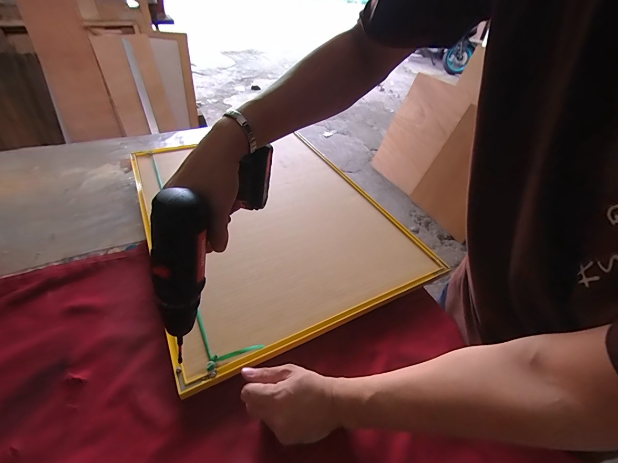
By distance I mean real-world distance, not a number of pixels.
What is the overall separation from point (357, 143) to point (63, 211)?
2.459 m

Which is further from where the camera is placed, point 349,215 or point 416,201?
point 416,201

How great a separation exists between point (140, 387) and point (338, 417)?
265 millimetres

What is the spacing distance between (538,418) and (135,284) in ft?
1.856

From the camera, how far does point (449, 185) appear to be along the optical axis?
191.3cm

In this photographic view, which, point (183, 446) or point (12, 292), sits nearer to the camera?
point (183, 446)

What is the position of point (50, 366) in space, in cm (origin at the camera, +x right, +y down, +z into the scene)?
(-35.3, 18.4, 40.3)

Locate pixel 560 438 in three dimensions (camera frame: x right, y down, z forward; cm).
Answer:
(17.8, 14.7, 20.9)

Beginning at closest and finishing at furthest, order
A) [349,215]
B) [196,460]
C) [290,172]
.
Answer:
[196,460]
[349,215]
[290,172]

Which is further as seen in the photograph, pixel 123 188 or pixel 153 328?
pixel 123 188

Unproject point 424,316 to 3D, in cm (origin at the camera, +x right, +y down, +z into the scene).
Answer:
(20.9, 15.4, 53.5)

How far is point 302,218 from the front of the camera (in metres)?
0.682

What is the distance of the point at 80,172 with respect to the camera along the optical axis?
77.5 cm

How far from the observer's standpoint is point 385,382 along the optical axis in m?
0.335

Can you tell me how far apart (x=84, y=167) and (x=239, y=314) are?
2.181ft

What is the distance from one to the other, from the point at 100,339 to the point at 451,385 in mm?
469

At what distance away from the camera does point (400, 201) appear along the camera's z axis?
6.898 ft

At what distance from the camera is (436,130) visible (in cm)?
218.1

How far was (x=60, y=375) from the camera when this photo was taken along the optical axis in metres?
0.394

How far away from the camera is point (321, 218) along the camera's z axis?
0.688 m

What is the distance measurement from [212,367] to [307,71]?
1.315 feet

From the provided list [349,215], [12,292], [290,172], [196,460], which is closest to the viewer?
[196,460]

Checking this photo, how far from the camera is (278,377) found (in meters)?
0.370
